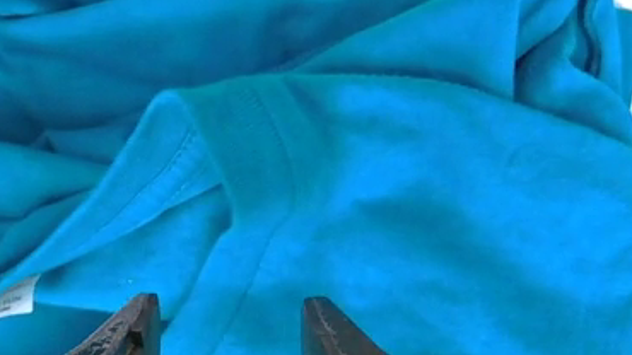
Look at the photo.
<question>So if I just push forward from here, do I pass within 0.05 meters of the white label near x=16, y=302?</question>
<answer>no</answer>
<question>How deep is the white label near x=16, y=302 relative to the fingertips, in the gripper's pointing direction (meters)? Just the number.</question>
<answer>0.036</answer>
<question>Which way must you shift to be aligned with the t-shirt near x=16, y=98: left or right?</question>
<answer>left</answer>
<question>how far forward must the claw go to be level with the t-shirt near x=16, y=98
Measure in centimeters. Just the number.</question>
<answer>10.4</answer>
